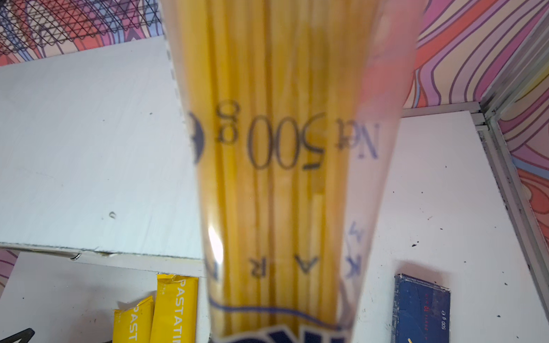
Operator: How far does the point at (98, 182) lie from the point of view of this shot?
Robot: 175 millimetres
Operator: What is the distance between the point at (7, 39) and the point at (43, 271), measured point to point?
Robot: 491 millimetres
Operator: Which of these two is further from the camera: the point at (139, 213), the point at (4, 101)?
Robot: the point at (4, 101)
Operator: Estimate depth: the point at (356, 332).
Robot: 389 millimetres
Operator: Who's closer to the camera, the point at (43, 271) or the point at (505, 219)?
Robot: the point at (505, 219)
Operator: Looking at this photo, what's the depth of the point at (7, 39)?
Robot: 448 millimetres
